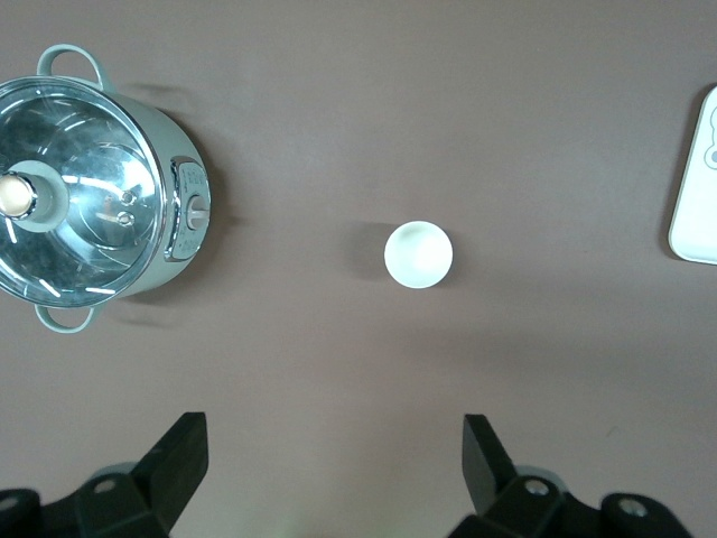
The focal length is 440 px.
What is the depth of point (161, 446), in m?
0.127
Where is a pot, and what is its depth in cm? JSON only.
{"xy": [96, 189], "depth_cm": 51.4}
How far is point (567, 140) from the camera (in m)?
0.543
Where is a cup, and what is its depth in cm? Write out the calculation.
Position in the image: (419, 254)
Edges: (383, 254), (453, 254)
Size in pixels = 453 − 383 = 70 px
True size ≈ 7.9 cm
Distance = focal length × true size ÷ size in pixels = 440 × 7.9 ÷ 70 = 49.7 cm
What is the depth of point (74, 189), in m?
0.512
